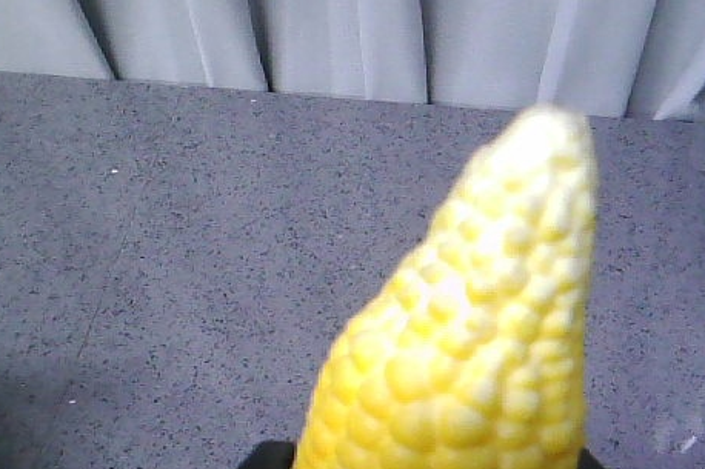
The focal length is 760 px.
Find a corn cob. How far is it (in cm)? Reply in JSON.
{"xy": [442, 440], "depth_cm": 9.1}
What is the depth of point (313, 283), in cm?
50.6
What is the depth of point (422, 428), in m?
0.09
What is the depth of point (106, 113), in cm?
58.9
